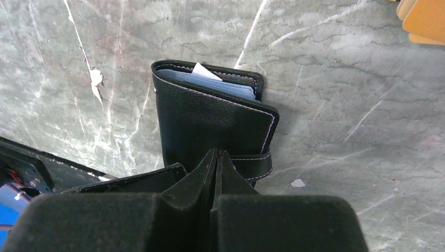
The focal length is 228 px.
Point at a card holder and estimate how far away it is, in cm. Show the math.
Location: (210, 118)
Opposite edges: (157, 112), (274, 130)
Apparent size = sqrt((274 - 157)^2 + (130 - 112)^2) = 118 px
Physical size: about 8.2 cm
Depth = focal length * physical size / apparent size = 228 * 8.2 / 118 = 15.8 cm
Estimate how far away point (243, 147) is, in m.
0.151
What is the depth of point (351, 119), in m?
0.127
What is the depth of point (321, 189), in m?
0.163
